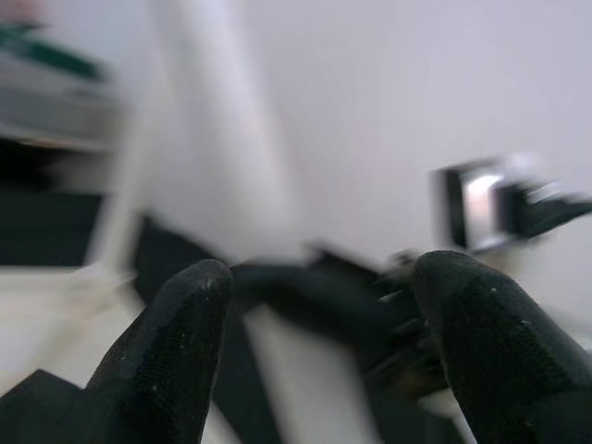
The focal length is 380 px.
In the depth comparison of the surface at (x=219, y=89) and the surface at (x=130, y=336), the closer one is the surface at (x=130, y=336).
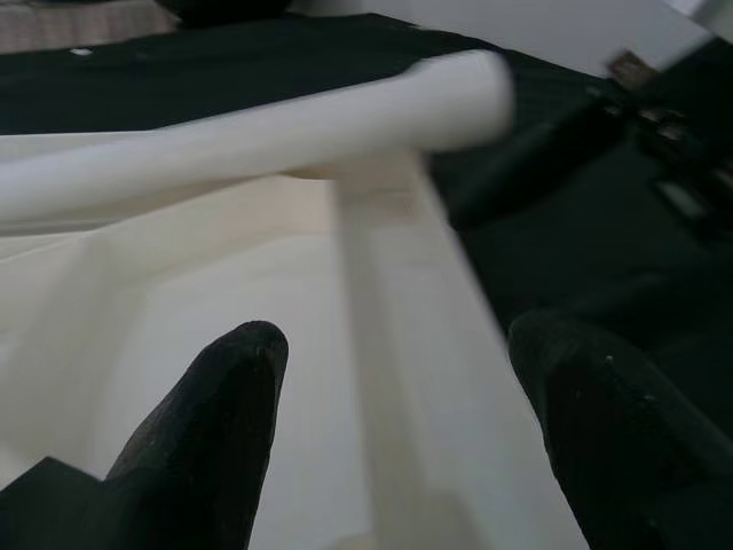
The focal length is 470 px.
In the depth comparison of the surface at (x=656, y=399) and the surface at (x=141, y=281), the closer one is the surface at (x=656, y=399).
